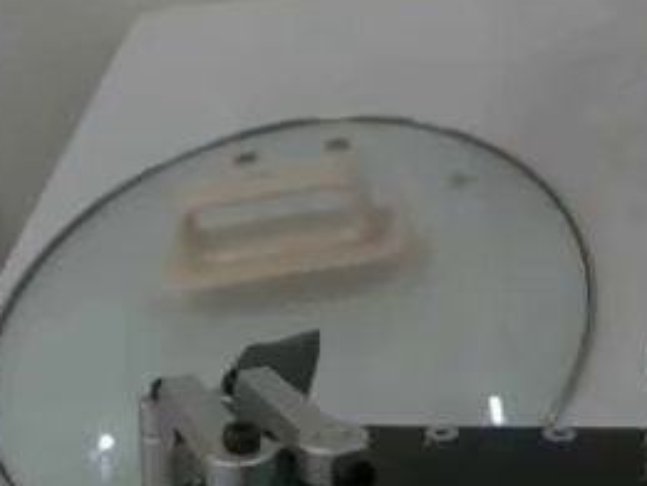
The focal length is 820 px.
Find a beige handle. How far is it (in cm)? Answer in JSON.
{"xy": [281, 221], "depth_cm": 37.2}
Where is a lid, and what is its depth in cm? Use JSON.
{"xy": [370, 231], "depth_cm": 37.3}
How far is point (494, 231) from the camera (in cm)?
41.6
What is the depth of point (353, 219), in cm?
37.1
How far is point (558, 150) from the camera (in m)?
0.47
